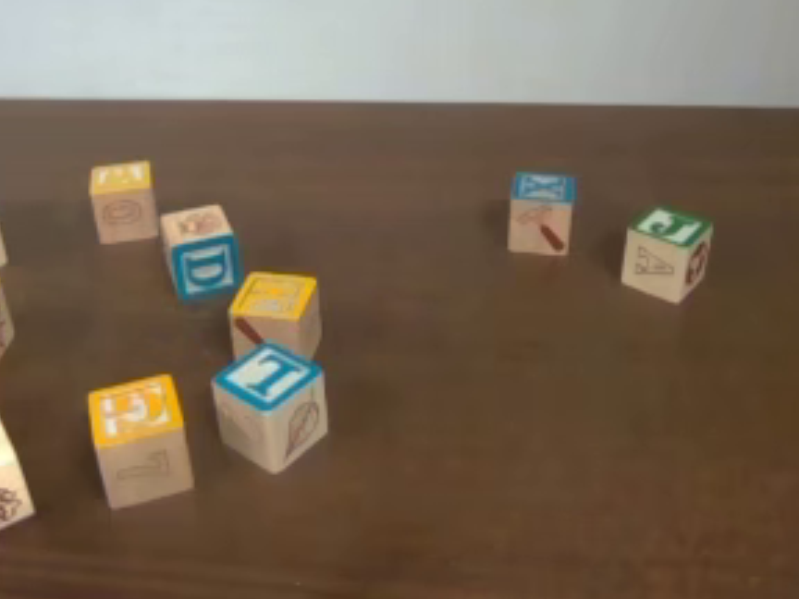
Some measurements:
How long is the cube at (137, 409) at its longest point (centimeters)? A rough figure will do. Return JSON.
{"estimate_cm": 4}
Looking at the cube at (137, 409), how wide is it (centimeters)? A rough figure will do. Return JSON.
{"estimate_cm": 3}
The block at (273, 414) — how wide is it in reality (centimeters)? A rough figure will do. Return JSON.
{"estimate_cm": 4}
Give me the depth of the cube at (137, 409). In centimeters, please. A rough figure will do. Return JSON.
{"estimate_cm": 32}
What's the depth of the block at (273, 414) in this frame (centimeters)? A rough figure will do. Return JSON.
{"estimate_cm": 32}
